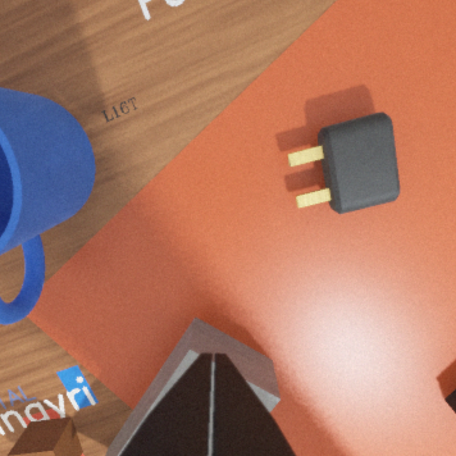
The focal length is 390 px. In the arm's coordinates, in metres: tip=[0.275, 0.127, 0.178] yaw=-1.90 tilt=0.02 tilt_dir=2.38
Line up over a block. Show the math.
Block: at (45, 447)
Going straight down, the gripper lands at: (218, 264)
Error right in the image ≈ -0.104 m
Error up in the image ≈ -0.116 m
Image right, in the arm's axes = (cos(yaw), sin(yaw)) = (cos(-1.90), sin(-1.90)) = (-0.323, -0.946)
Image up, in the arm's axes = (-sin(yaw), cos(yaw)) = (0.946, -0.323)
Move = error right × image right + error up × image up = -0.104 × (-0.323, -0.946) + (-0.116) × (0.946, -0.323) = (-0.076, 0.136) m
New position = tip + move = (0.275, 0.127) + (-0.076, 0.136) = (0.199, 0.263) m
Length of the move = √((-0.076)² + 0.136²) = 0.156 m
Lined up already (within 0.02 m)? 0.156 ≥ 0.02, so no
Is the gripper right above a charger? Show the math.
Charger: at (354, 164)
Going straight down, the gripper lands at: (218, 264)
Error right in the image ≈ 0.065 m
Error up in the image ≈ 0.061 m
Image right, in the arm's axes = (cos(yaw), sin(yaw)) = (cos(-1.90), sin(-1.90)) = (-0.323, -0.946)
Image up, in the arm's axes = (-sin(yaw), cos(yaw)) = (0.946, -0.323)
Move = error right × image right + error up × image up = 0.065 × (-0.323, -0.946) + 0.061 × (0.946, -0.323) = (0.037, -0.081) m
New position = tip + move = (0.275, 0.127) + (0.037, -0.081) = (0.312, 0.046) m
Length of the move = √(0.037² + (-0.081)²) = 0.089 m
Lined up (within 0.02 m)? 0.089 ≥ 0.02, so no
